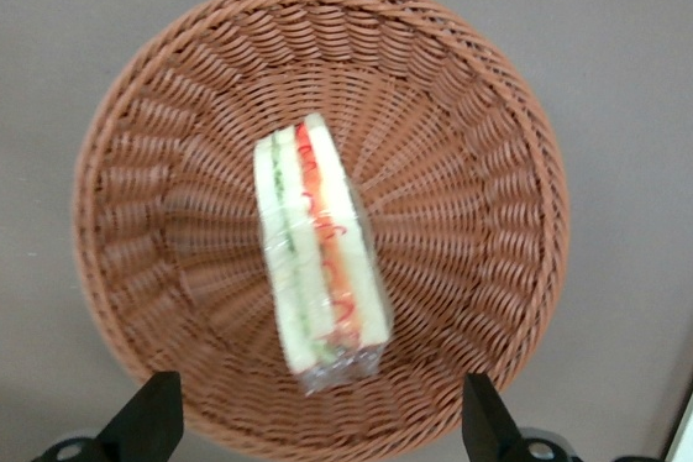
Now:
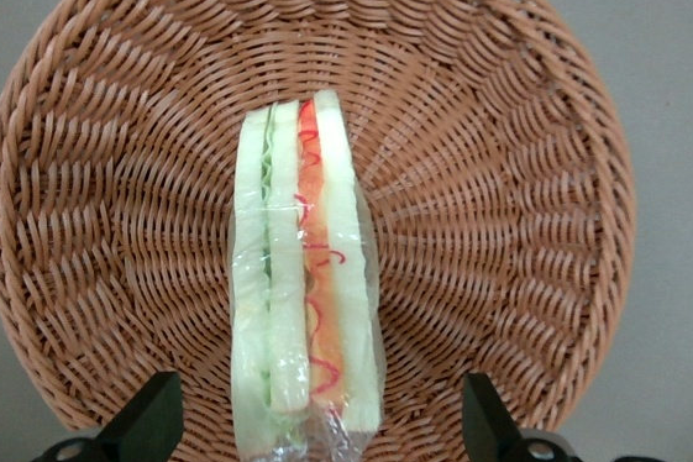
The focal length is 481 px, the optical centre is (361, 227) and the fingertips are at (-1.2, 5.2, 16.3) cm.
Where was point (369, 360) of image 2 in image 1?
[374, 294]
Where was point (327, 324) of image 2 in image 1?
[340, 275]
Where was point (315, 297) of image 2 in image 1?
[328, 259]
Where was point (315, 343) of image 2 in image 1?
[333, 290]
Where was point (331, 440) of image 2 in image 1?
[355, 351]
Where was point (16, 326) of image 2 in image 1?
[110, 332]
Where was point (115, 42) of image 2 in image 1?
[152, 107]
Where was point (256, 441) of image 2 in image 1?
[303, 360]
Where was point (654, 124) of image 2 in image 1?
[576, 92]
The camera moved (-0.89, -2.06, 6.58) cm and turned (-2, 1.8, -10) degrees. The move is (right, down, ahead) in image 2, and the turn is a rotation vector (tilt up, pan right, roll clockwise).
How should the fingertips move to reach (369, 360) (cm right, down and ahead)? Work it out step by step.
Same point in image 1: (374, 294)
Lens distortion: small
With the camera's turn undone = (374, 294) rotated by (2, -1.8, 10) degrees = (349, 277)
Disparity in y = 277 − 360 = -83 px
Pixels from centre = 277 − 227 = 50 px
Depth = (focal length × move down − pixels from centre × move ahead) ÷ disparity = (481 × (-2.06) − 50 × 6.58) ÷ (-83) = (-990.86 − 329) ÷ (-83) = -1319.86 ÷ (-83) = 15.9 cm
Right of the camera = (x − centre x) × depth ÷ focal length = (369 − 361) × 15.9 ÷ 481 = 0.3 cm
Down from the camera = (y − centre y) × depth ÷ focal length = (360 − 227) × 15.9 ÷ 481 = 4.4 cm
Offset = (right, down, depth) − fingertips = (0.3, 4.4, 15.9) − (-1.2, 5.2, 16.3) = (1.5, -0.8, -0.4) cm
Between the fingers? yes
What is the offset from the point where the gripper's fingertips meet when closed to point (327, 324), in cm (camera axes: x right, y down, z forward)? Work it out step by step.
Same point in image 1: (340, 275)
Lens distortion: small
With the camera's turn undone = (340, 275) rotated by (2, -1.8, 10) degrees = (318, 253)
Disparity in y = 253 − 324 = -71 px
Pixels from centre = 253 − 227 = 26 px
Depth = (focal length × move down − pixels from centre × move ahead) ÷ disparity = (481 × (-2.06) − 26 × 6.58) ÷ (-71) = (-990.86 − 171.08) ÷ (-71) = -1161.94 ÷ (-71) = 16.4 cm
Right of the camera = (x − centre x) × depth ÷ focal length = (327 − 361) × 16.4 ÷ 481 = -1.2 cm
Down from the camera = (y − centre y) × depth ÷ focal length = (324 − 227) × 16.4 ÷ 481 = 3.3 cm
Offset = (right, down, depth) − fingertips = (-1.2, 3.3, 16.4) − (-1.2, 5.2, 16.3) = (0.0, -1.9, 0.1) cm
Between the fingers? no
